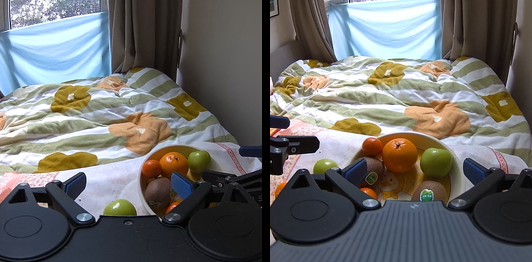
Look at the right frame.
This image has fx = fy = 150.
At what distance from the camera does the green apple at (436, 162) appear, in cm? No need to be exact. Looks like 23cm.
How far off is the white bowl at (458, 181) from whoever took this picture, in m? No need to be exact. I'd say 0.22m.
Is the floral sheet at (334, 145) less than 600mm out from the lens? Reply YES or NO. YES
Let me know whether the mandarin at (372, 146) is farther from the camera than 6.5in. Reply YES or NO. YES
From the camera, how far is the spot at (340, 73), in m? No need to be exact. It's about 1.05m away.
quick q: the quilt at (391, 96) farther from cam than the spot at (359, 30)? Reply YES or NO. NO
